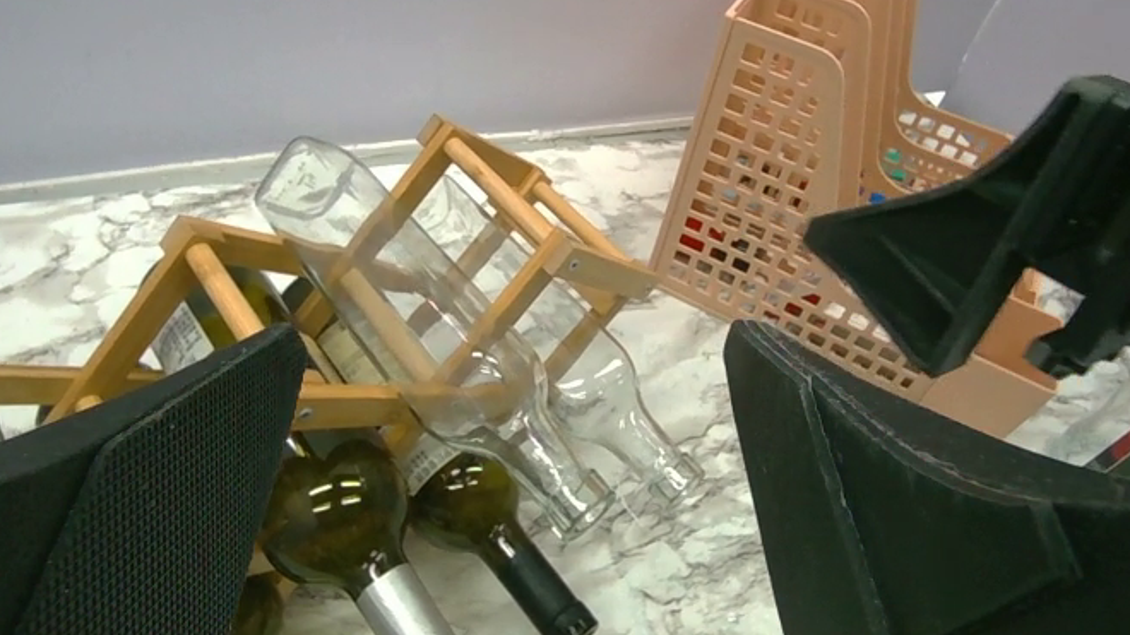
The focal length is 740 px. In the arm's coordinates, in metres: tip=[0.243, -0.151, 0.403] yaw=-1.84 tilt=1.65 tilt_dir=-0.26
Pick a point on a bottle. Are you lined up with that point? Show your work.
Bottle: pixel (333, 524)
Going straight down, the gripper lands: below the image
Offset right in the image ≈ -0.065 m
Offset up in the image ≈ 0.056 m
Image right, in the arm's axes = (cos(yaw), sin(yaw)) = (cos(-1.84), sin(-1.84)) = (-0.266, -0.964)
Image up, in the arm's axes = (-sin(yaw), cos(yaw)) = (0.964, -0.266)
Move = offset right × image right + offset up × image up = -0.065 × (-0.266, -0.964) + 0.056 × (0.964, -0.266) = (0.071, 0.048) m
Target = tip + move = (0.243, -0.151) + (0.071, 0.048) = (0.314, -0.103) m
Distance to move = √(0.071² + 0.048²) = 0.086 m
Lined up (within 0.02 m)? 0.086 ≥ 0.02, so no
